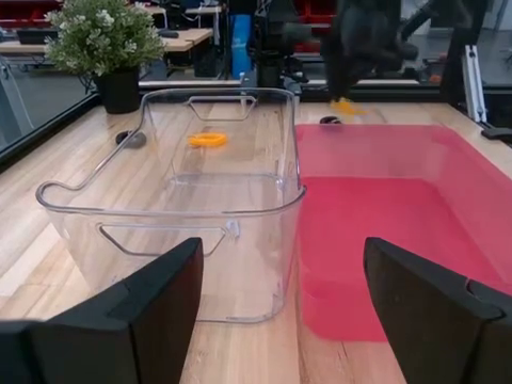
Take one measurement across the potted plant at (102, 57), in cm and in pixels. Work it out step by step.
Real size ≈ 19.1 cm
Endpoints: (47, 57), (160, 57)
Size in pixels = 160 − 47 = 113 px
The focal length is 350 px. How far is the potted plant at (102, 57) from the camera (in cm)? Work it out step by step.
Distance = focal length × real size / size in pixels = 350 × 19.1 / 113 = 59.2 cm
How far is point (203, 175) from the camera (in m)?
0.46
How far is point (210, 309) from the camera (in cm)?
25.8
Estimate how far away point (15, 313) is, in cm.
27.1
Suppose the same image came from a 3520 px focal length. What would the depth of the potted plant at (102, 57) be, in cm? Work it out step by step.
Distance = focal length × real size / size in pixels = 3520 × 19.1 / 113 = 595.0 cm
